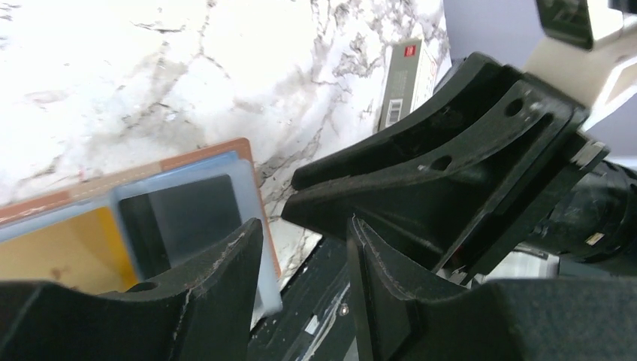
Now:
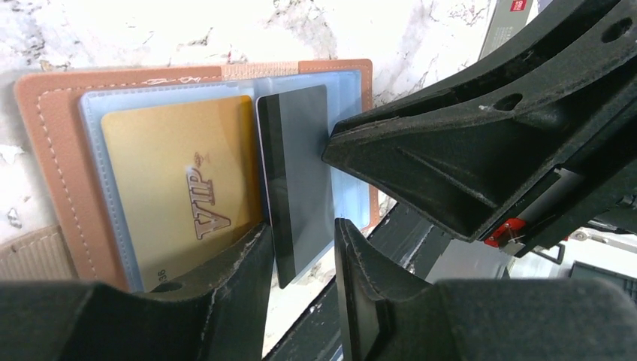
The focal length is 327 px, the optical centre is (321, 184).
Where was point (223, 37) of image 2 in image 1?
[72, 161]
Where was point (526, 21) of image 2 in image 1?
[419, 63]
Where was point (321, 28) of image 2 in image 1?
[182, 126]
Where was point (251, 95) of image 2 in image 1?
[108, 205]
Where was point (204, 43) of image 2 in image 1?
[51, 171]
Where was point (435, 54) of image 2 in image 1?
[327, 111]
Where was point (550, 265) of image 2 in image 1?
[537, 261]
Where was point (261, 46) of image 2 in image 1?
[116, 158]
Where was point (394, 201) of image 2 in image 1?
[309, 251]
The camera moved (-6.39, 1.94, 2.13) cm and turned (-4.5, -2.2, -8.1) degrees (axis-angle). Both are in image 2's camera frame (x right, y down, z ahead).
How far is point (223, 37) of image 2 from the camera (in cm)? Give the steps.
In image 1: (72, 161)
Lens distortion: small
Corrected for the turn = (72, 161) rotated by (4.5, 2.2, 8.1) degrees = (96, 102)
Parallax in x = 96 − 223 = -127 px
Pixels from centre = 96 − 321 = -225 px
Depth = (focal length × move right − pixels from centre × move ahead) / parallax = (327 × (-6.39) − (-225) × 2.13) / (-127) = (-2089.53 − (-479.25)) / (-127) = -1610.28 / (-127) = 12.7 cm
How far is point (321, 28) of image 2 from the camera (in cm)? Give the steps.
In image 1: (182, 126)
Lens distortion: small
Corrected for the turn = (182, 126) rotated by (4.5, 2.2, 8.1) degrees = (205, 82)
Parallax in x = 205 − 321 = -116 px
Pixels from centre = 205 − 321 = -116 px
Depth = (focal length × move right − pixels from centre × move ahead) / parallax = (327 × (-6.39) − (-116) × 2.13) / (-116) = (-2089.53 − (-247.08)) / (-116) = -1842.45 / (-116) = 15.9 cm
